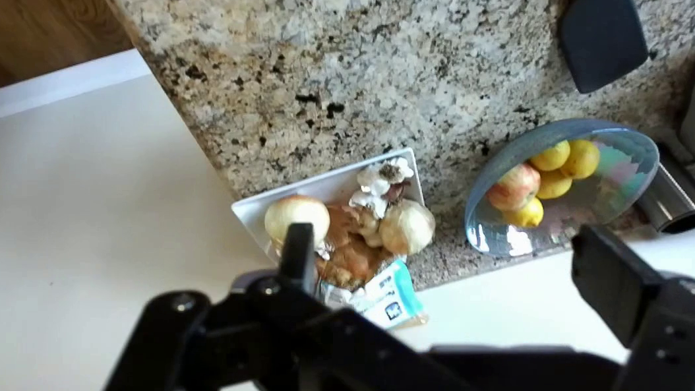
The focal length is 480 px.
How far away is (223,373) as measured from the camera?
11.3cm

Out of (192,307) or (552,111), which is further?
(552,111)

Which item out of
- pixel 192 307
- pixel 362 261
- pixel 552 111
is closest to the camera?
pixel 192 307

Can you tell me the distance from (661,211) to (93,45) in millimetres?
1536

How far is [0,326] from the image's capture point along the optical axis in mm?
995

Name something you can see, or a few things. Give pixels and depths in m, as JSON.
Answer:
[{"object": "granite counter", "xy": [355, 82], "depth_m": 0.606}, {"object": "black spatula", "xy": [604, 36], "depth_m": 0.606}]

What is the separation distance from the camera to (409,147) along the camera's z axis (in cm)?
72.0

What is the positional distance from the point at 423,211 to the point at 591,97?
11.76 inches

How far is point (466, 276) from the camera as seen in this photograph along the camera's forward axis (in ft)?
2.827

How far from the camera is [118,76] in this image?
1.472 metres

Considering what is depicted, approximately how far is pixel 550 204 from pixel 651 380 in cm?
77.9

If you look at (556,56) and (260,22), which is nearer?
(260,22)

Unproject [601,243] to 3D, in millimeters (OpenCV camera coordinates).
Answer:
(76, 14, 143)

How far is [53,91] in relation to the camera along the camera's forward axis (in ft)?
4.872

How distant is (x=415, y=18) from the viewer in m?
0.555

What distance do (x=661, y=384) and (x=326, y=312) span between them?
59 millimetres

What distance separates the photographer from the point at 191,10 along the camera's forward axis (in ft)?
1.624

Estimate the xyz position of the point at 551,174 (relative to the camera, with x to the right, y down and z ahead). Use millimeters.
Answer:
(319, -33, 750)
